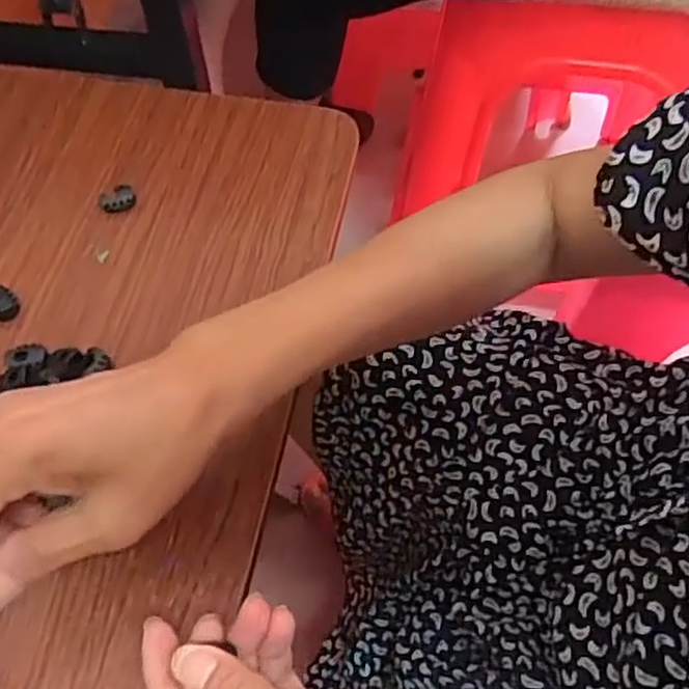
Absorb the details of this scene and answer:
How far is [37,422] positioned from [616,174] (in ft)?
0.870

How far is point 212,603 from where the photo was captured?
0.345 meters

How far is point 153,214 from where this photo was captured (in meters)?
0.466

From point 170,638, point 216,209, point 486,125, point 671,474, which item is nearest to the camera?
point 170,638

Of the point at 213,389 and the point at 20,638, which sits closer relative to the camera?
the point at 213,389

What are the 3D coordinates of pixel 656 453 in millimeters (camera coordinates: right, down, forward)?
(187, 66, 441)

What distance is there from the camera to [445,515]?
54.0 centimetres

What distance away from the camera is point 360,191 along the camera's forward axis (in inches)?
42.68

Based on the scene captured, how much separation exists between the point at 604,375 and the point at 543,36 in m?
0.343

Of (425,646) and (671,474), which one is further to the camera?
(425,646)

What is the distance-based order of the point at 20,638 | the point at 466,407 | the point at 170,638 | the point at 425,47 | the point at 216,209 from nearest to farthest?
the point at 170,638 → the point at 20,638 → the point at 216,209 → the point at 466,407 → the point at 425,47

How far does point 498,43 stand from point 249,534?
53.1cm

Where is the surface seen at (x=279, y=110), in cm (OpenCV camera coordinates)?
(-4.5, -16.1, 50.5)

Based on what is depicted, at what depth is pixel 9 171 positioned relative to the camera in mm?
497

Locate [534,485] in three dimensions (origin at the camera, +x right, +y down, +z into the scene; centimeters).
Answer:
(12.8, 9.5, 49.4)

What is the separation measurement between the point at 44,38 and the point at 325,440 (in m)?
0.398

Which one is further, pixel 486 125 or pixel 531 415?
pixel 486 125

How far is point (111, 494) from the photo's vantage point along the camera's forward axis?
0.278 metres

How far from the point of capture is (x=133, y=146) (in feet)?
1.611

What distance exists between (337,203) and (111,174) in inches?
5.89

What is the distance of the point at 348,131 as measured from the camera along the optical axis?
1.626ft

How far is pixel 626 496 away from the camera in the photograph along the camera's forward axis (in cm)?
44.1

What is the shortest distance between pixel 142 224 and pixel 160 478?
0.222m
